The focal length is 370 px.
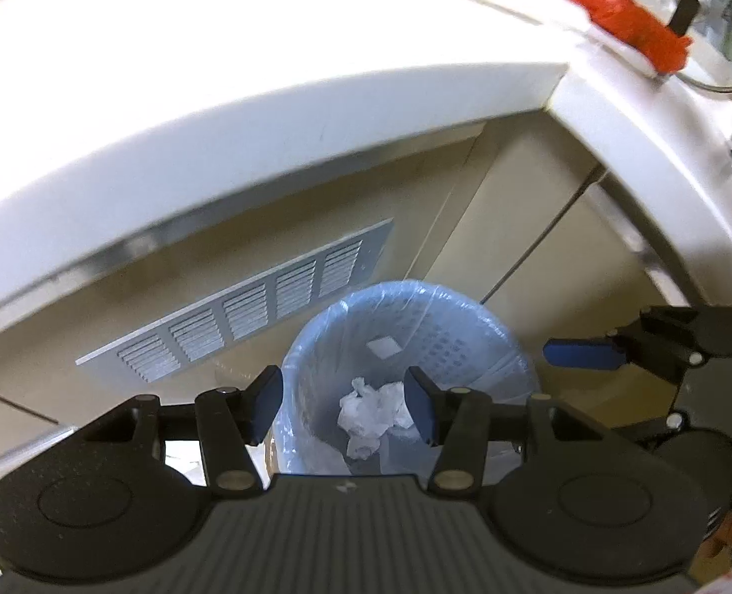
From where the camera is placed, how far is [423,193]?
0.836 ft

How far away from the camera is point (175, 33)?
105mm

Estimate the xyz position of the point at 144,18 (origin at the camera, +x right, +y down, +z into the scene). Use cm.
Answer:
(-10.0, -12.8, 11.2)

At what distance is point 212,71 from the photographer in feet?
0.302

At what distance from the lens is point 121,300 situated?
15.8cm

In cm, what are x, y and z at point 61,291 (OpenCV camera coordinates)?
(-13.0, -0.1, 12.1)

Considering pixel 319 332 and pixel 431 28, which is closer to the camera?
pixel 431 28

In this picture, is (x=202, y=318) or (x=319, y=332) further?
(x=319, y=332)

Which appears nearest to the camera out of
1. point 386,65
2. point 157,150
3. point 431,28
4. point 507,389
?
point 157,150

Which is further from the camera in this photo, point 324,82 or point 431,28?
point 431,28

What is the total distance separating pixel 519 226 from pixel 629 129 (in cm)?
14.0

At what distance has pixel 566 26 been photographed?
0.187 metres

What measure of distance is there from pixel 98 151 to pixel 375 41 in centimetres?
10.6

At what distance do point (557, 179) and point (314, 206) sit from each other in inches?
6.93

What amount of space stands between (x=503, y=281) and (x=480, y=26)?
0.746 feet

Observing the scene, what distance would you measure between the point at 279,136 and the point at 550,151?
208 millimetres

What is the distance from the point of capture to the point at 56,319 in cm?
13.2

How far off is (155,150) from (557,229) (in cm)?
26.6

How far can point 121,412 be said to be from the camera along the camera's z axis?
0.261 feet

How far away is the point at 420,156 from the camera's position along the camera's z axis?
0.212 meters

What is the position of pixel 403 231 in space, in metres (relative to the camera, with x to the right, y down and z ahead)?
(0.029, -0.051, 0.287)

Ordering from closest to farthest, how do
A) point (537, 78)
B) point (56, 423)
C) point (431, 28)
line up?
point (431, 28), point (537, 78), point (56, 423)

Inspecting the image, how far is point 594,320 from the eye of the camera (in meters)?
0.257
